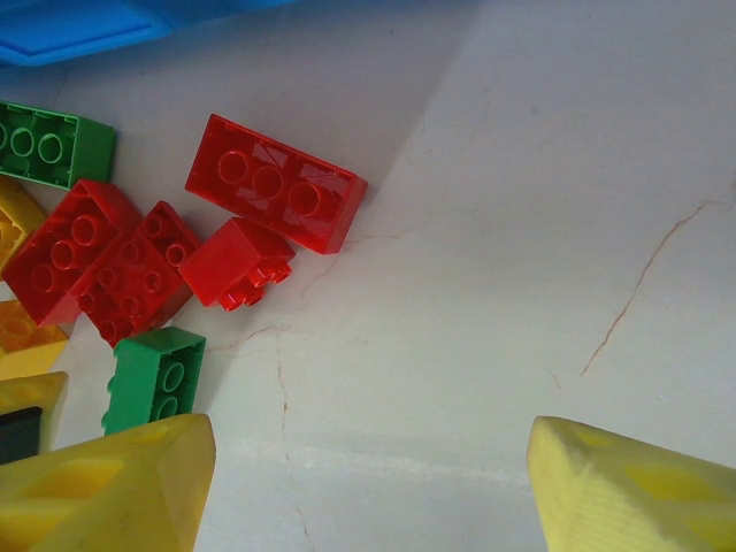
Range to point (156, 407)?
18.5 cm
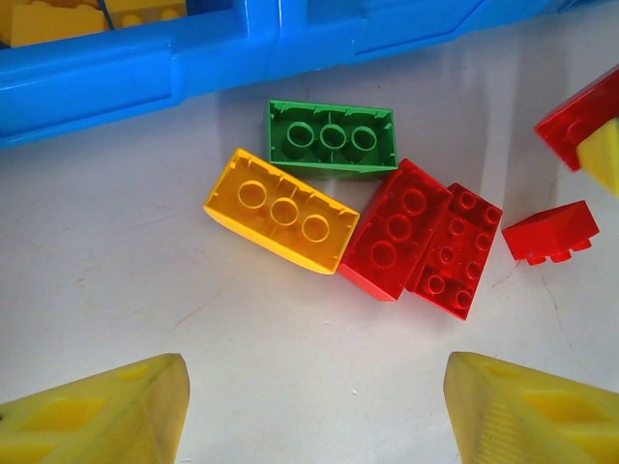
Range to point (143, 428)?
7.2 cm
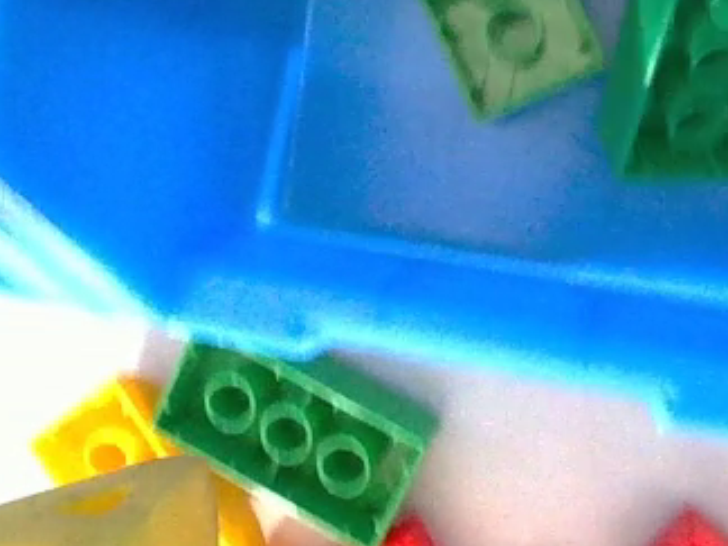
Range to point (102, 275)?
16.4 cm
